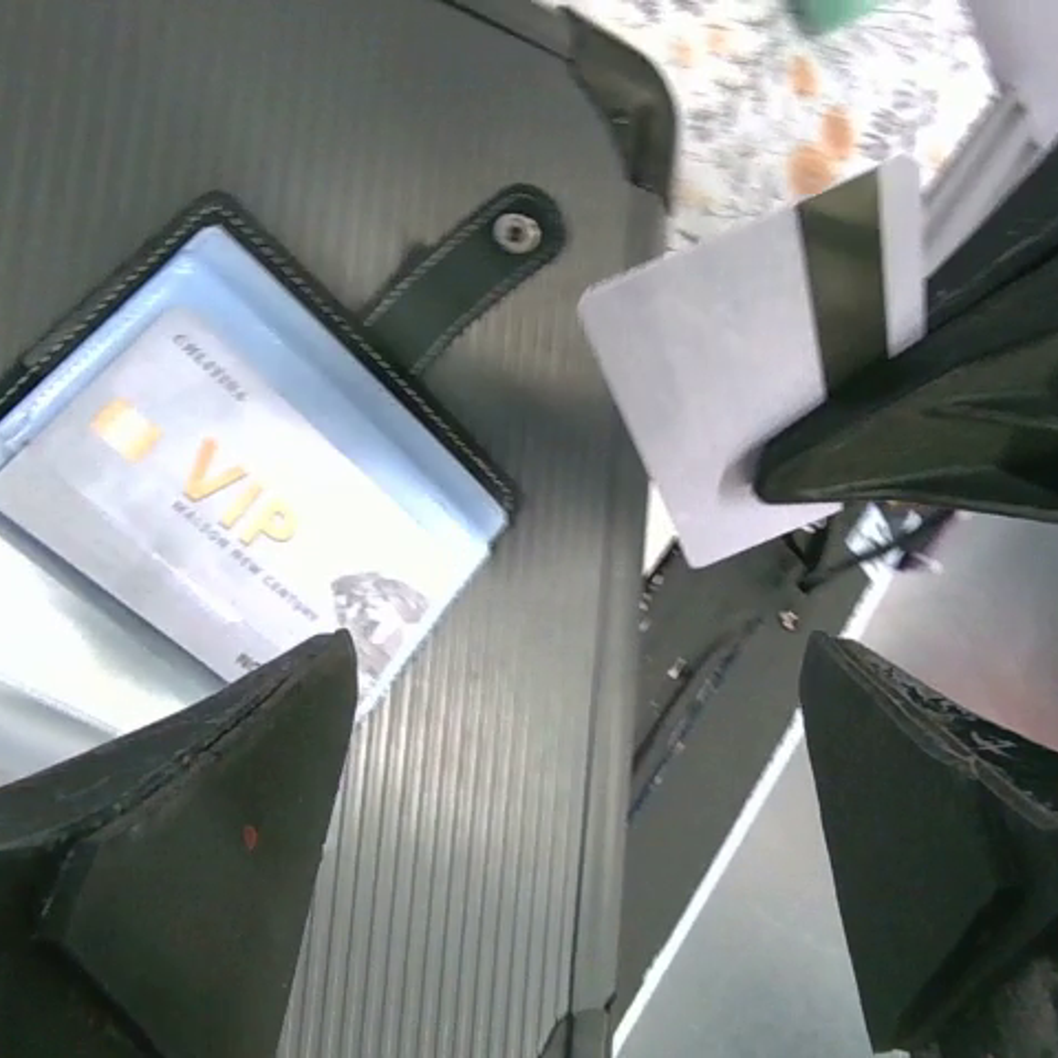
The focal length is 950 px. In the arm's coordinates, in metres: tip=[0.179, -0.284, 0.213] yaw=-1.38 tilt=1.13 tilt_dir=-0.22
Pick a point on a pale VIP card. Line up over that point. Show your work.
Pale VIP card: at (181, 486)
Going straight down, the gripper lands at: (326, 648)
Gap right in the image: about -0.037 m
Gap up in the image: about 0.034 m
Image right, in the arm's axes = (cos(yaw), sin(yaw)) = (cos(-1.38), sin(-1.38)) = (0.190, -0.982)
Image up, in the arm's axes = (-sin(yaw), cos(yaw)) = (0.982, 0.190)
Move = gap right * image right + gap up * image up = -0.037 * (0.190, -0.982) + 0.034 * (0.982, 0.190) = (0.026, 0.043) m
Goal = tip + move = (0.179, -0.284) + (0.026, 0.043) = (0.205, -0.241) m
Distance to move = sqrt(0.026^2 + 0.043^2) = 0.050 m
Lined up to begin with (within 0.02 m)? 0.050 >= 0.02, so no
